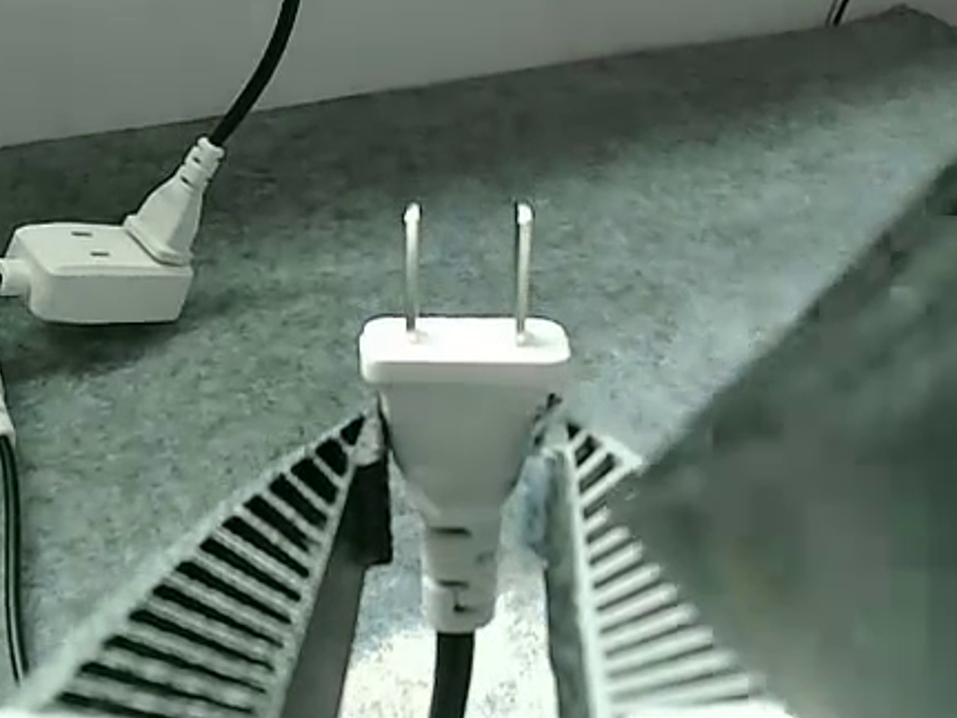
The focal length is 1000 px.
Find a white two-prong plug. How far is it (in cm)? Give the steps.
Pixel: (460, 385)
Edge pixels: (389, 432), (561, 386)
Size in the image = sqrt((561 - 389)^2 + (432 - 386)^2) = 178 px
Real size ≈ 2.1 cm
Depth = focal length * real size / size in the image = 1000 * 2.1 / 178 = 11.8 cm
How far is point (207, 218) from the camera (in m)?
0.371
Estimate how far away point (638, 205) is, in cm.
41.6
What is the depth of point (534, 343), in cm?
12.2
